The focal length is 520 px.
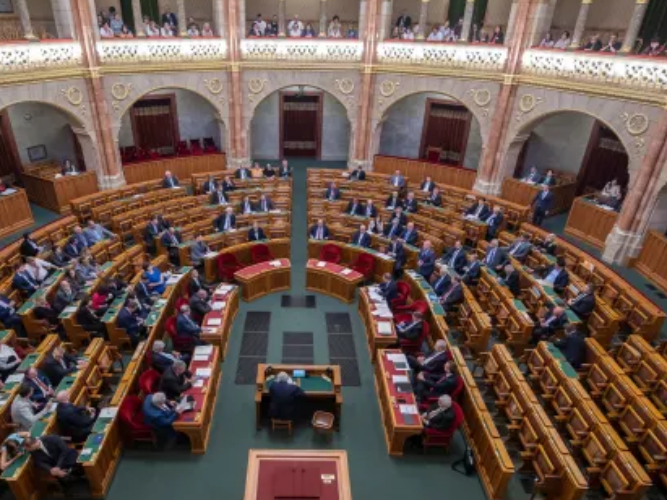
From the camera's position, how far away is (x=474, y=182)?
66.2 feet

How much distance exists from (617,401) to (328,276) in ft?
23.3

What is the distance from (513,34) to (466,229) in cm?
652

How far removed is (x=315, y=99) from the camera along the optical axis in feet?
80.2

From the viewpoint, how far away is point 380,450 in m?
9.17

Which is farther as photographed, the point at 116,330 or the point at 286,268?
the point at 286,268

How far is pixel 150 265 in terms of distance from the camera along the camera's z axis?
1287 cm

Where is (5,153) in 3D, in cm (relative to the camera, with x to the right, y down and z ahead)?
(-1202, -351, 1884)

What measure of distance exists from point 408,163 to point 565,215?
20.2ft

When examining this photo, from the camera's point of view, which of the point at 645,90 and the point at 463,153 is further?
the point at 463,153

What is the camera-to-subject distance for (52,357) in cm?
935

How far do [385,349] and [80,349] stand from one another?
21.7 ft

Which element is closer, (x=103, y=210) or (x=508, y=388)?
(x=508, y=388)

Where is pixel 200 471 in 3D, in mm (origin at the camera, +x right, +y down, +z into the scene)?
(-2269, 3766, 8490)

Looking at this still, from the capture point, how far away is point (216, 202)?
1787cm

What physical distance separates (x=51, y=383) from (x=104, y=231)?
6.61m

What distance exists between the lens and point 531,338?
40.0 ft

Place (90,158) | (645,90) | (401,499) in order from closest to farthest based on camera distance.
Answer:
(401,499) → (645,90) → (90,158)

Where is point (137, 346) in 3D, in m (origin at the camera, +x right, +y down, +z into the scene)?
(-4.29, 2.11, 11.02)

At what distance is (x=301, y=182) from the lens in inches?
869

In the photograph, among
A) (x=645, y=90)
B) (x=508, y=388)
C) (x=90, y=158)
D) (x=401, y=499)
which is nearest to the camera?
(x=401, y=499)

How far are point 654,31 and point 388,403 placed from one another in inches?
629

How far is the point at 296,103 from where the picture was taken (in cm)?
2451
